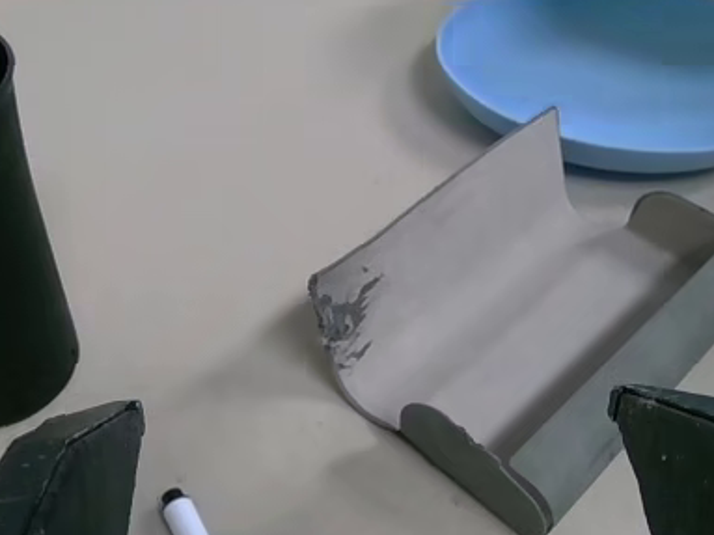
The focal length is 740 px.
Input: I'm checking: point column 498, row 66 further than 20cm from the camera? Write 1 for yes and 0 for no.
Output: 1
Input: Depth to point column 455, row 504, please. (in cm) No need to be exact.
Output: About 22cm
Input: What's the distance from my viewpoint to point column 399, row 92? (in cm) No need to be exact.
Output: About 39cm
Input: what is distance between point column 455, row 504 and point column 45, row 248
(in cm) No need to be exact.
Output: About 15cm
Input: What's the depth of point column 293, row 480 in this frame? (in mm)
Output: About 225mm
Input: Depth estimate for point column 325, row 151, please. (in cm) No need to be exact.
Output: About 35cm
